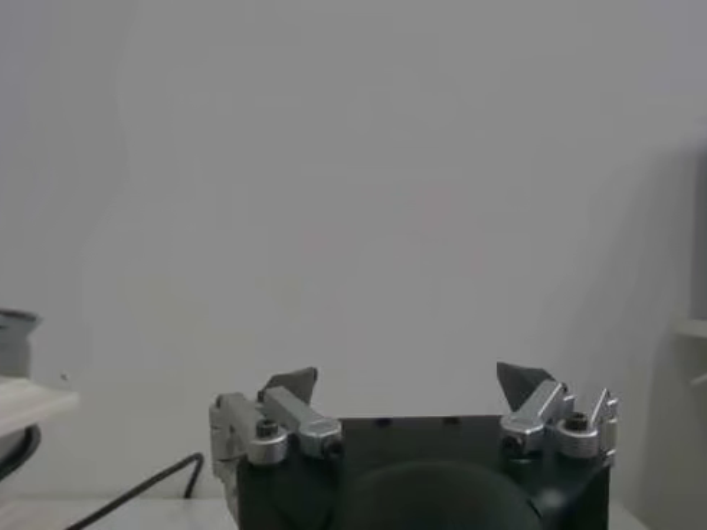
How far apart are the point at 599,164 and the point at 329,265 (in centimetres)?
36.2

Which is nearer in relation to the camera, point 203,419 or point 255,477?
point 255,477

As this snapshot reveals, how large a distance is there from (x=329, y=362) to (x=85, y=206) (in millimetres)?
319

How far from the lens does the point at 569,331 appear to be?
56.7cm

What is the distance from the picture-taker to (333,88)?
1.845ft

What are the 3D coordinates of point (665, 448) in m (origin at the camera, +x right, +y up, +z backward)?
(0.400, -0.235, -0.566)

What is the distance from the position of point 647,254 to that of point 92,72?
691mm

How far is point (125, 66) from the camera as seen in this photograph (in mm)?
553

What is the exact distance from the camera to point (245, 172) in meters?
0.56

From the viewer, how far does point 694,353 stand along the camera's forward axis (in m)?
0.57

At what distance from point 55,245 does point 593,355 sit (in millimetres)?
640

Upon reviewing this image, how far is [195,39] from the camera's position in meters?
0.56

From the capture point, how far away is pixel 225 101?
557 millimetres

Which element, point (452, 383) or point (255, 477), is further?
point (452, 383)

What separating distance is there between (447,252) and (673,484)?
0.42 metres

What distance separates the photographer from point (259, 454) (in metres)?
0.14

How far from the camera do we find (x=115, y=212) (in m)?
0.55

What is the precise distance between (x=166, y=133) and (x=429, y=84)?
309 mm

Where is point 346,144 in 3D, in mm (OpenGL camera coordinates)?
(-7, 140, -561)

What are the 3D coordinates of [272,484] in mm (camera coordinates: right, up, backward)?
(-23, -62, -135)

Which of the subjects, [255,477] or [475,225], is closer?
[255,477]
